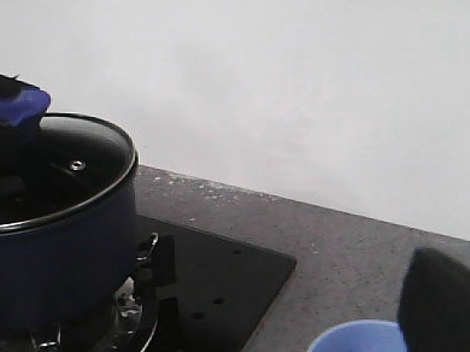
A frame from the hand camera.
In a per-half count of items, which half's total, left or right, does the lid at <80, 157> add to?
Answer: left
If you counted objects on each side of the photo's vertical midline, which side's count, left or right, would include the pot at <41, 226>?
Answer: left
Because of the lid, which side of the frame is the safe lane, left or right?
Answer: right
